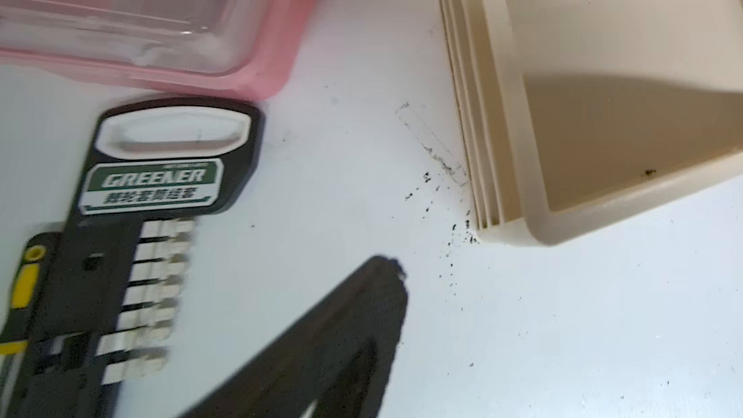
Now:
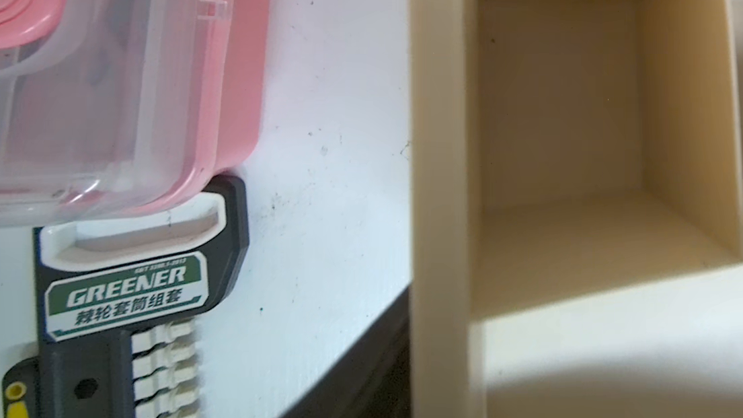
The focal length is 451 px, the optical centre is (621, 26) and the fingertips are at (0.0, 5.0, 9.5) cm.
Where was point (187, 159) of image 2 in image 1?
[249, 55]
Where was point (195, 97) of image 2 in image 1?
[268, 10]
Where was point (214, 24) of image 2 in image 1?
out of view
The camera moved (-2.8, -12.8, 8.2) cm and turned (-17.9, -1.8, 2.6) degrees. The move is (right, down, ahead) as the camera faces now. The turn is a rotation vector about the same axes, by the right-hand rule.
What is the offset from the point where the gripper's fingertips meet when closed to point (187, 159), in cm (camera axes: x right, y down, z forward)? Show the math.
Match in image 1: (249, 55)
Lens distortion: small
Corrected for the turn = (249, 55) rotated by (17.9, 1.8, -2.6) degrees = (263, -70)
Parallax in y = -70 − 159 = -229 px
Pixels from centre = -70 − 26 = -96 px
Depth = (focal length × move down − pixels from centre × move ahead) / parallax = (451 × (-12.8) − (-96) × 8.2) / (-229) = (-5772.8 − (-787.2)) / (-229) = -4985.6 / (-229) = 21.8 cm
Right of the camera ≈ -21.1 cm
Down from the camera ≈ 6.0 cm
From the fingertips = (right, down, depth) − fingertips = (-21.1, 6.0, 21.8) − (0.0, 5.0, 9.5) = (-21.1, 1.0, 12.3) cm
Between the fingers? no
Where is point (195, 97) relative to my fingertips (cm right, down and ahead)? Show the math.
Match in image 1: (268, 10)
Lens distortion: small
Corrected for the turn = (268, 10) rotated by (17.9, 1.8, -2.6) degrees = (268, -118)
Parallax in y = -118 − 97 = -215 px
Pixels from centre = -118 − 26 = -144 px
Depth = (focal length × move down − pixels from centre × move ahead) / parallax = (451 × (-12.8) − (-144) × 8.2) / (-215) = (-5772.8 − (-1180.8)) / (-215) = -4592 / (-215) = 21.4 cm
Right of the camera ≈ -20.4 cm
Down from the camera ≈ 3.1 cm
From the fingertips = (right, down, depth) − fingertips = (-20.4, 3.1, 21.4) − (0.0, 5.0, 9.5) = (-20.4, -1.9, 11.9) cm
Between the fingers? no
